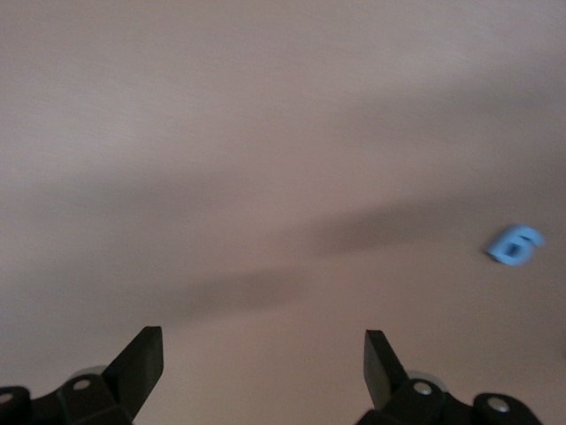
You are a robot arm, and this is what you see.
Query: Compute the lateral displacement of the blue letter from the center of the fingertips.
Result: Right by 18.7 centimetres
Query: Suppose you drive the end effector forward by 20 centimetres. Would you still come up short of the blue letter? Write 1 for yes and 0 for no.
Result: 0
